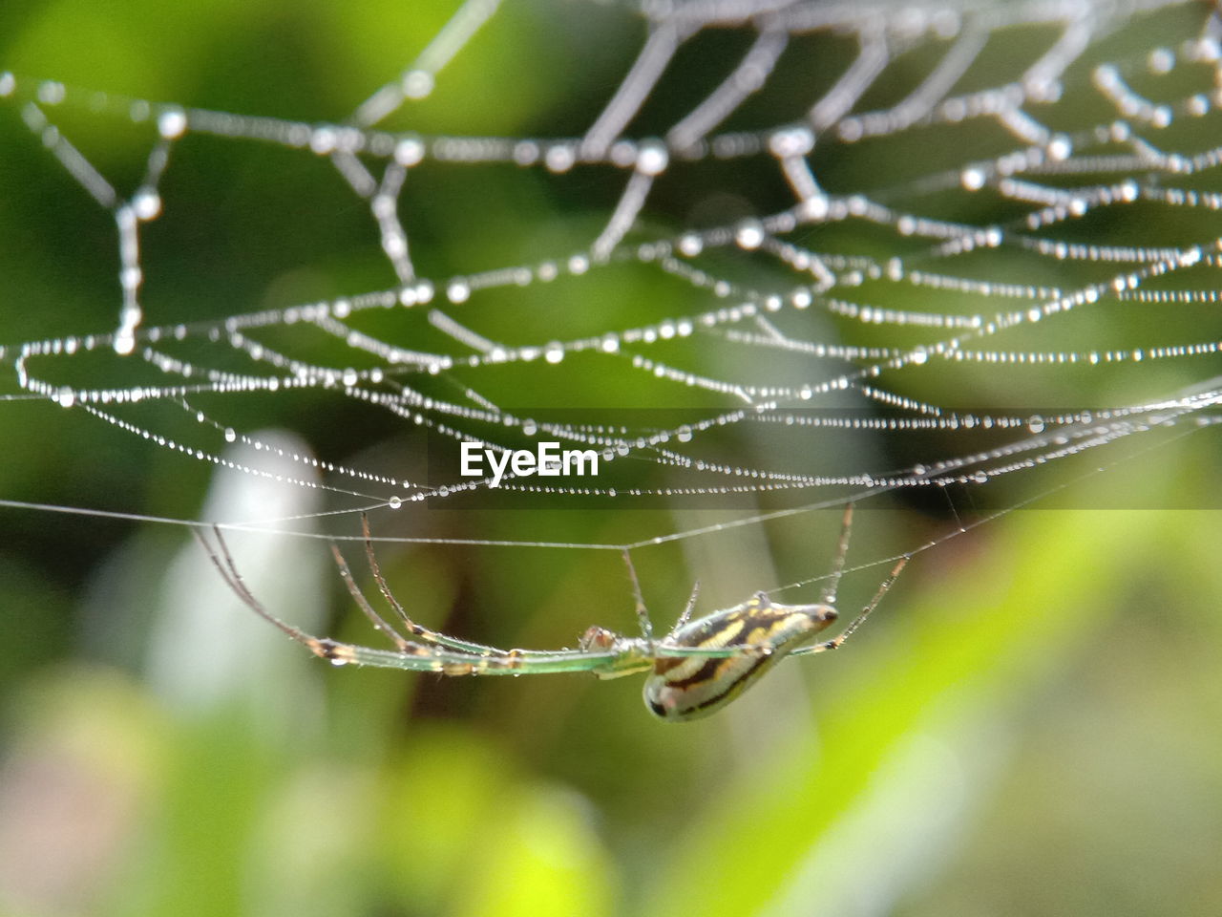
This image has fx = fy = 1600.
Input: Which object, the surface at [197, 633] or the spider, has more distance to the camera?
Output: The surface at [197, 633]
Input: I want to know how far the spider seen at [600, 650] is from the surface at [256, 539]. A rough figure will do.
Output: Approx. 3 cm
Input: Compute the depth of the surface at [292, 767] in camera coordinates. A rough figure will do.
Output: Approx. 9 cm
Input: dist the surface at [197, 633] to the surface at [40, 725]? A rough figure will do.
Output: Approx. 2 cm
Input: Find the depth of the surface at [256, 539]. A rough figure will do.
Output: Approx. 10 cm
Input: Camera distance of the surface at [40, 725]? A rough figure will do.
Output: Approx. 11 cm
